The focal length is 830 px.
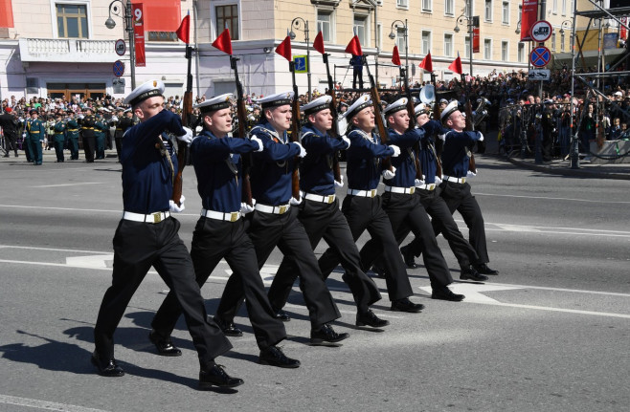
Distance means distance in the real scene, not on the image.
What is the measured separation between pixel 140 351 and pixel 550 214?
29.9 feet

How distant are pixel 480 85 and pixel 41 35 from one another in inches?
849

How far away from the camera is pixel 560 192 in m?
17.0

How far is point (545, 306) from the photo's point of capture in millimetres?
7668

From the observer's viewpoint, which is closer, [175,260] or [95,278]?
[175,260]

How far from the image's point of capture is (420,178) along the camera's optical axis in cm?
834

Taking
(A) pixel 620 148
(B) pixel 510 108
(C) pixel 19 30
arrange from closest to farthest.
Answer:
(A) pixel 620 148 → (B) pixel 510 108 → (C) pixel 19 30

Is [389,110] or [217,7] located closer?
[389,110]

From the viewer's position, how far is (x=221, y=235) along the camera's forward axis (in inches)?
240

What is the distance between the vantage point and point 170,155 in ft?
19.1

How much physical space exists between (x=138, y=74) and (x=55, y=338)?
37712mm

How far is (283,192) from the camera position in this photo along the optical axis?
657 cm

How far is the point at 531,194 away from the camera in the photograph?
16797 millimetres

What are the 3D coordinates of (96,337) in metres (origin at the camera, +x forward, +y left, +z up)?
(5.89, 1.54, -0.93)

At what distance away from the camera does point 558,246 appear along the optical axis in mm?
10867

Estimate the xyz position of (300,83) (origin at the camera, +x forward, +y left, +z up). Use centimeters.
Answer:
(4375, 78, 642)

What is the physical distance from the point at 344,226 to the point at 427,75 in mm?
48679

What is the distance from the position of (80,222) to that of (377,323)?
8138 mm

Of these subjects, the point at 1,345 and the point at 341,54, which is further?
the point at 341,54

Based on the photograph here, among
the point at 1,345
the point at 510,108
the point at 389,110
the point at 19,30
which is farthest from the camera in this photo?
the point at 19,30

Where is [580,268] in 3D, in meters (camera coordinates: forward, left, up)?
(9.41, -3.00, -0.70)

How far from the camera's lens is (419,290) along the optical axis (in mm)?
8516

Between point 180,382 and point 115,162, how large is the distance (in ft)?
75.5
